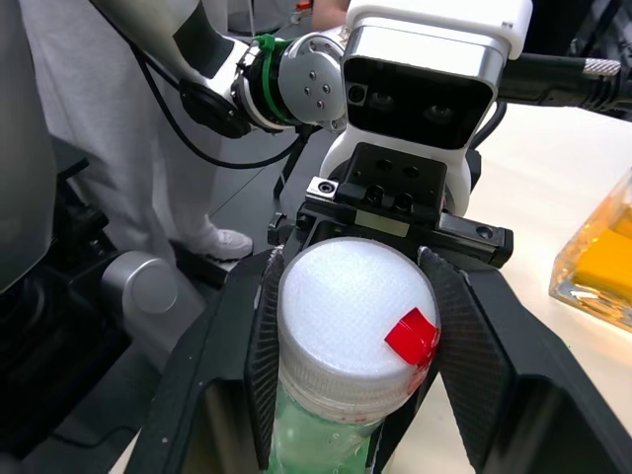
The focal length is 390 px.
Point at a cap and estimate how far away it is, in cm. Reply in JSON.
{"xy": [350, 290], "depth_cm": 8.5}
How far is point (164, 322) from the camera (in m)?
0.445
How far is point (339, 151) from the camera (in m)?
0.150
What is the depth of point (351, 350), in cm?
8.1
